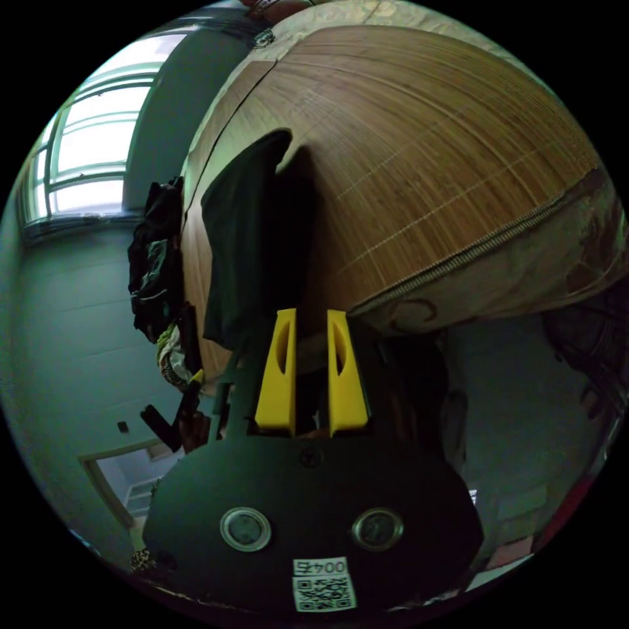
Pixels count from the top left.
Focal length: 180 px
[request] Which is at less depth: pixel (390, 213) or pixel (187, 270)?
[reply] pixel (390, 213)
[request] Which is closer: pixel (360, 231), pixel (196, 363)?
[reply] pixel (360, 231)
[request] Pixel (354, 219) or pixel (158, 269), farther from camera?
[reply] pixel (158, 269)
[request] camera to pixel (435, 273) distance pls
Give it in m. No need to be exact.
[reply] 0.11
